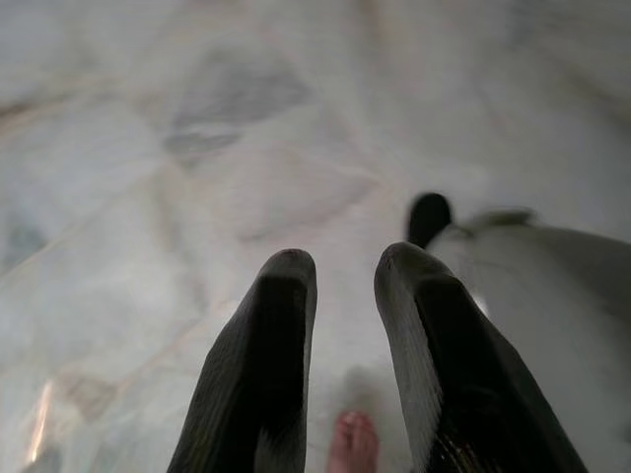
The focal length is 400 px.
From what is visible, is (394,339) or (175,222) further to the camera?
(175,222)

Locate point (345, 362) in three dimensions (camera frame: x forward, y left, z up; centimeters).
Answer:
(61.4, -3.5, -19.3)

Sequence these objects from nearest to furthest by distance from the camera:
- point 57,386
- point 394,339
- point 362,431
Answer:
point 394,339 < point 362,431 < point 57,386

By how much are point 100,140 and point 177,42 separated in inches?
9.54

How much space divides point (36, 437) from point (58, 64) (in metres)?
0.73

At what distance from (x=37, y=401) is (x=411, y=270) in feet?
3.00

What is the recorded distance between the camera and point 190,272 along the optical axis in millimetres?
661

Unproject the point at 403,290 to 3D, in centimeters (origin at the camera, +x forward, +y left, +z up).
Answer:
(7.6, -1.5, -1.0)

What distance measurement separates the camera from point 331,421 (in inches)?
24.43

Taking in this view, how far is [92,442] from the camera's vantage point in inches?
28.34

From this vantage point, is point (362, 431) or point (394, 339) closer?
point (394, 339)

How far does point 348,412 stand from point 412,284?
59.9cm

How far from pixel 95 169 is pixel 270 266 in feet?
2.70

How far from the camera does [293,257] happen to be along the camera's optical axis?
0.09 m

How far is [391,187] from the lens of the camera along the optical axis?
0.60m

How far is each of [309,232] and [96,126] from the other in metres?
0.50

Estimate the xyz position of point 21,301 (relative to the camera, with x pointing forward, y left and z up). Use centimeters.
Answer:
(75.9, 58.0, -12.4)

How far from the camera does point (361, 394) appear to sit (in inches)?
23.98

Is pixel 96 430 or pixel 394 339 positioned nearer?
pixel 394 339

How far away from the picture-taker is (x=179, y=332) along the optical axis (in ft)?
2.19

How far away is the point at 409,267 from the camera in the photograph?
0.261 feet

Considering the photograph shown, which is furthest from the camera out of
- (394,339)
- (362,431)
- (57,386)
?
(57,386)

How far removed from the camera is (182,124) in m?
0.70
